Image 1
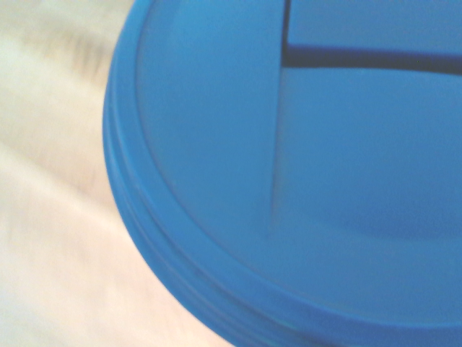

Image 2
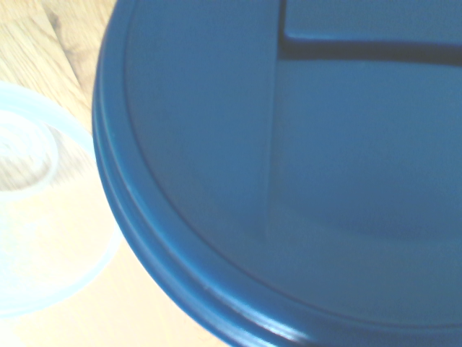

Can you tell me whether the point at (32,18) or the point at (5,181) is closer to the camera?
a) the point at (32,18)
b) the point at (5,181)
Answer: a
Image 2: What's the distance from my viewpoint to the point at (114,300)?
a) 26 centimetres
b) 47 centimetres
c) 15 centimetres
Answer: b
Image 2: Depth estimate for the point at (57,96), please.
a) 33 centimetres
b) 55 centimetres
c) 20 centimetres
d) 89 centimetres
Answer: a
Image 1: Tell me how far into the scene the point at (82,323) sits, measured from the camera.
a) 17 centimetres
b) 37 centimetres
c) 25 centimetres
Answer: b
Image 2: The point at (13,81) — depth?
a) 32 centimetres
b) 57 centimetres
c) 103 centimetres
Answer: a
